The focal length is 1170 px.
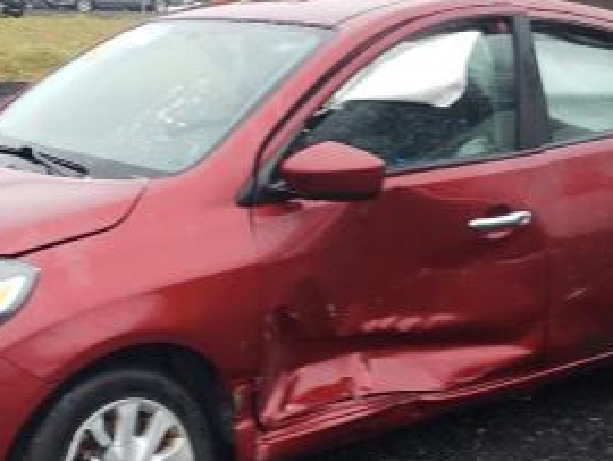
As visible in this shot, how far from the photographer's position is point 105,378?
298 centimetres

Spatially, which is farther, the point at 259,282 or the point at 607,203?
the point at 607,203

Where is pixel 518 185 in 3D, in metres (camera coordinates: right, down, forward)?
(0.71, -0.15, 4.03)

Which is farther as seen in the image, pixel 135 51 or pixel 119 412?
pixel 135 51

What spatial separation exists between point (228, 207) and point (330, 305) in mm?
454

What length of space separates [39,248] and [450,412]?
5.41 feet

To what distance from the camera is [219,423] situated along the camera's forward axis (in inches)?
131

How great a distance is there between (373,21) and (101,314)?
1.55 meters

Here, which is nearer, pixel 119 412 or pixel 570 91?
pixel 119 412

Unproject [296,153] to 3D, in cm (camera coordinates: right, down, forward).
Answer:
(-3, -23, 349)

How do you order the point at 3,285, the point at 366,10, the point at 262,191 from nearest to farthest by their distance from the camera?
the point at 3,285 < the point at 262,191 < the point at 366,10

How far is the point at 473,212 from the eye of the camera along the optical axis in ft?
12.7

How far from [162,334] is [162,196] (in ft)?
1.39

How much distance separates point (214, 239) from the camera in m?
3.28

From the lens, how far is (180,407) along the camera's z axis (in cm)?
317

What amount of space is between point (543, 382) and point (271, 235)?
55.4 inches

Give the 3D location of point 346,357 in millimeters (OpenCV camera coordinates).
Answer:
(122, 395, 3630)

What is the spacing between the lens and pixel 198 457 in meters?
3.24

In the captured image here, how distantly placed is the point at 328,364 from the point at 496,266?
74 centimetres

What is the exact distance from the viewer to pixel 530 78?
4271 mm

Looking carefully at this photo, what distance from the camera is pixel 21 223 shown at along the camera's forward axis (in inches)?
121

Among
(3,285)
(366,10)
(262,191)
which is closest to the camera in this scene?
(3,285)

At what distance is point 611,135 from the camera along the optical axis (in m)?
4.45
